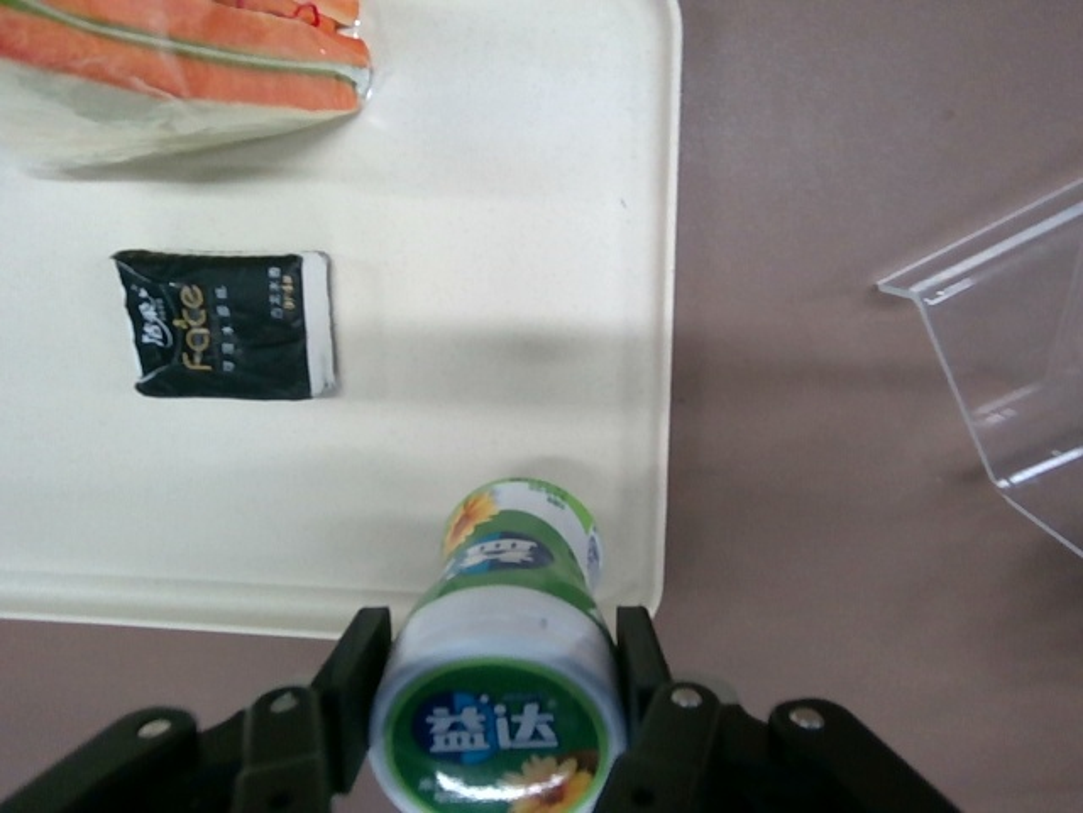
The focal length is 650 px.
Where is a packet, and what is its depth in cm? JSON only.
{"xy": [227, 322], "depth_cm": 23.3}
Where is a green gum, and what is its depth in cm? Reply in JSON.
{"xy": [503, 676], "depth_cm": 12.8}
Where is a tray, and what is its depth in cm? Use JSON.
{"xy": [510, 256], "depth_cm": 24.7}
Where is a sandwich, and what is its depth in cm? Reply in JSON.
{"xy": [188, 68], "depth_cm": 17.5}
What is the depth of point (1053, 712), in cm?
27.1
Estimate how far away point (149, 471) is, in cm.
28.6
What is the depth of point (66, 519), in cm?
29.8
